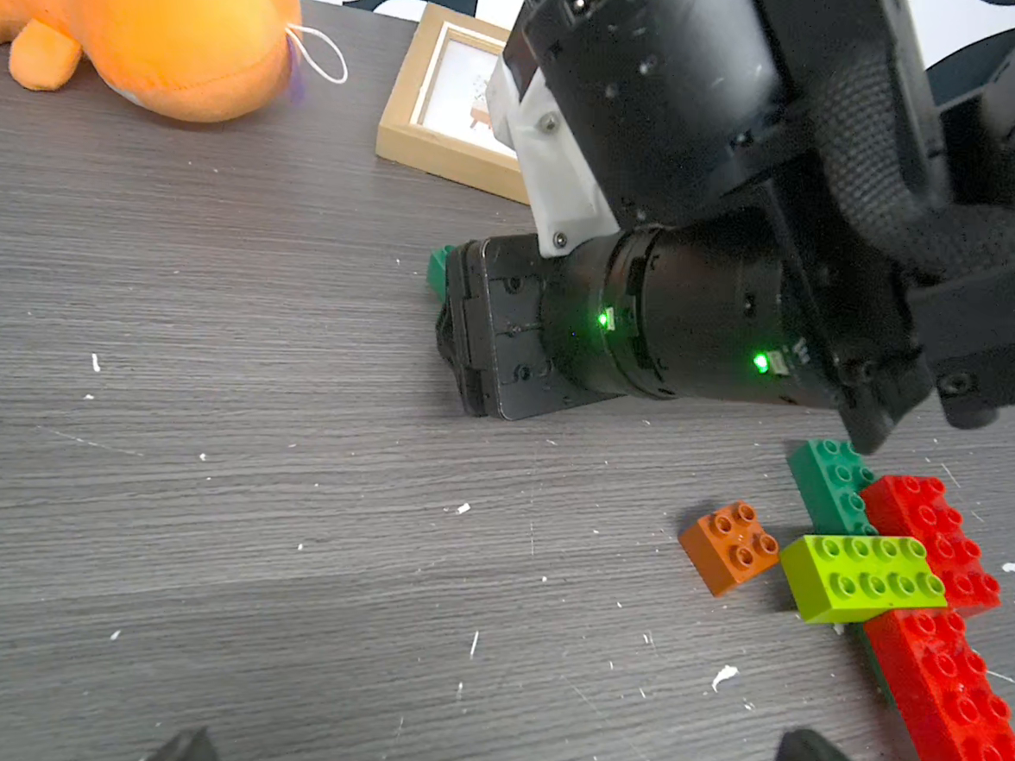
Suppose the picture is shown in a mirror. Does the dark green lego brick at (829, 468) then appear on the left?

Yes.

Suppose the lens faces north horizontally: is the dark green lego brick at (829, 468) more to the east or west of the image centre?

East.

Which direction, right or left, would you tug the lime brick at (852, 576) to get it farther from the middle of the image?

Right.

